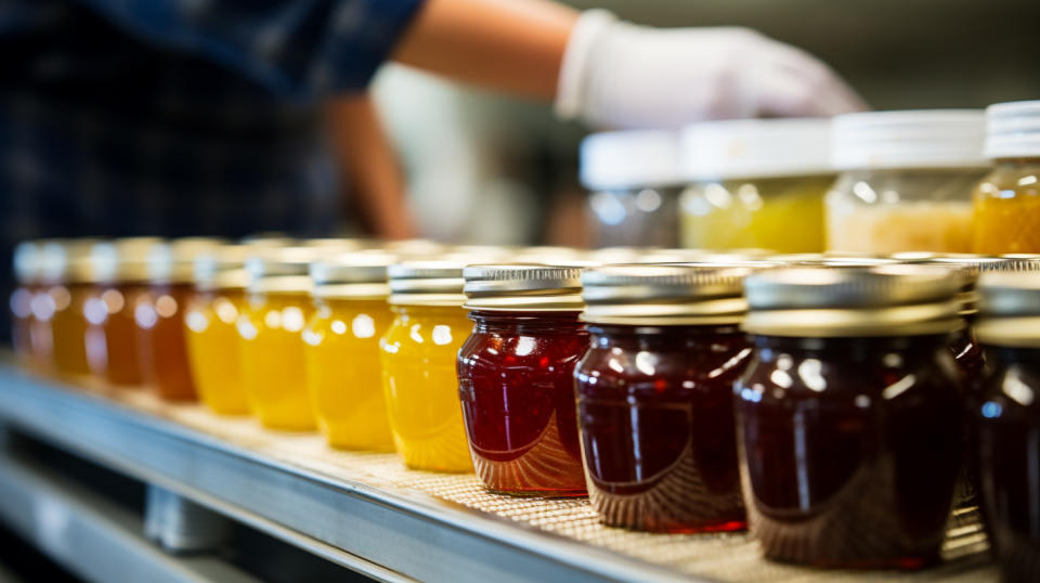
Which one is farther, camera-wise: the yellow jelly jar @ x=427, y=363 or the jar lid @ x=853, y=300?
the yellow jelly jar

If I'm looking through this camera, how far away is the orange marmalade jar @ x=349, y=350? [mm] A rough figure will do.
803 millimetres

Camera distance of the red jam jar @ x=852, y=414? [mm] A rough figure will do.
579 millimetres

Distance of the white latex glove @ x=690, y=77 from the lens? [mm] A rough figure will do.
1144 millimetres

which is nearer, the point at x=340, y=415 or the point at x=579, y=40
the point at x=340, y=415

